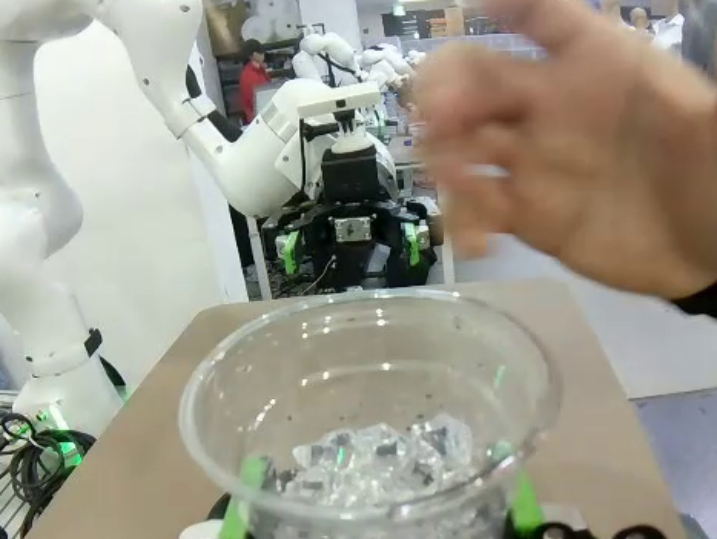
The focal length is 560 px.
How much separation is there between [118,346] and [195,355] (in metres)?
1.445

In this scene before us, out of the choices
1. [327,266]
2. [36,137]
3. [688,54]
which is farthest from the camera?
[688,54]

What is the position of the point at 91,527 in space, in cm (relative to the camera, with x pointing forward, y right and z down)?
(43.9, -24.6, 23.7)

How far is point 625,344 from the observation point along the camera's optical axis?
2.093m

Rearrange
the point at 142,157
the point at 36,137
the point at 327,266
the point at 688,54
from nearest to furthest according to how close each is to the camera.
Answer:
1. the point at 327,266
2. the point at 36,137
3. the point at 142,157
4. the point at 688,54

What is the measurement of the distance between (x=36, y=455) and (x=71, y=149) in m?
1.359

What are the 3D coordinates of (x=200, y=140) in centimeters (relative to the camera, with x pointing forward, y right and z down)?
(63.6, -18.6, -15.5)

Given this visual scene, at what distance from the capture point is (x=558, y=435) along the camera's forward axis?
18.59 inches

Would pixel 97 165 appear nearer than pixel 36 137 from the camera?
No

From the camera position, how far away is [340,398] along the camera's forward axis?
149mm

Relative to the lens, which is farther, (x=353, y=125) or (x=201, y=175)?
(x=201, y=175)

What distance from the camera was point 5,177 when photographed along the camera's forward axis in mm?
646

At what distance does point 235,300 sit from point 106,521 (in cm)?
161.1

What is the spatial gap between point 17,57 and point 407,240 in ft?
1.809

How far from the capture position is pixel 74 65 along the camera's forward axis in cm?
161.3

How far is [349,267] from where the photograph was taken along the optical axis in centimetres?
46.8

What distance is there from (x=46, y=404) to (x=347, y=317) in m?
0.750

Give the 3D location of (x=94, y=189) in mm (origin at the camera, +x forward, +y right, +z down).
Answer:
(1780, -909, -287)

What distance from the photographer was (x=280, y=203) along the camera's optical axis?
0.623m

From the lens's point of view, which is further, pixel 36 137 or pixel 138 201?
pixel 138 201

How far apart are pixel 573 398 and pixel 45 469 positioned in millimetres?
692

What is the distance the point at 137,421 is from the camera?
1.987ft

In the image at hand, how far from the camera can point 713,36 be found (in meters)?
2.165
